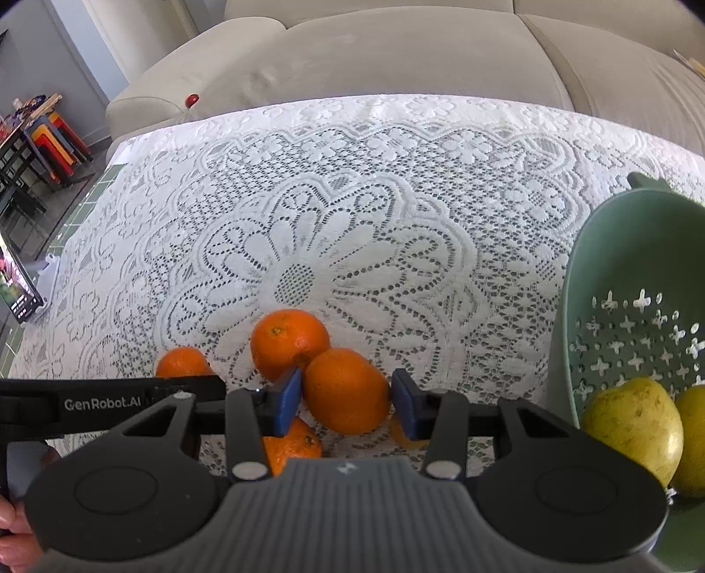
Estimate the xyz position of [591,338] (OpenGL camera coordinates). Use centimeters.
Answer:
(15.6, -2.6, -16.9)

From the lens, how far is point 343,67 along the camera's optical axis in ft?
1.47

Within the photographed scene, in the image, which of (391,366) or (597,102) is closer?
(391,366)

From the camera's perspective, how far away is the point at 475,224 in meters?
0.23

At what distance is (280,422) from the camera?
0.310 ft

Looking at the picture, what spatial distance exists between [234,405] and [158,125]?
2.519ft

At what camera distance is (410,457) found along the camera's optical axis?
0.17m

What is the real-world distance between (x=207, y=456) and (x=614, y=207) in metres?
0.28

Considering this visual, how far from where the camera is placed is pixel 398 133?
1.028ft

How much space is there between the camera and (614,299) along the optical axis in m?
0.17

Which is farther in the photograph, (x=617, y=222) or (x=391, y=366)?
(x=391, y=366)

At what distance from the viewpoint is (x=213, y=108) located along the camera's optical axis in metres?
0.52

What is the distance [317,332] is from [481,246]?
0.434 feet

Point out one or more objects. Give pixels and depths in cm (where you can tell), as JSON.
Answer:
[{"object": "orange", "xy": [346, 390], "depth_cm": 13.3}, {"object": "green colander bowl", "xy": [617, 265], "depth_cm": 15.3}, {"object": "screen", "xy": [18, 291]}, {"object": "beige sofa", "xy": [397, 53], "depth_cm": 44.3}]

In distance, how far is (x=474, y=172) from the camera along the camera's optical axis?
263 millimetres

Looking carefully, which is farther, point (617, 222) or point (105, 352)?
point (105, 352)

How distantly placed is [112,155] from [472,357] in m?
0.92

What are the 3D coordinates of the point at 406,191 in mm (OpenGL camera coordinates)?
(49, 89, -267)
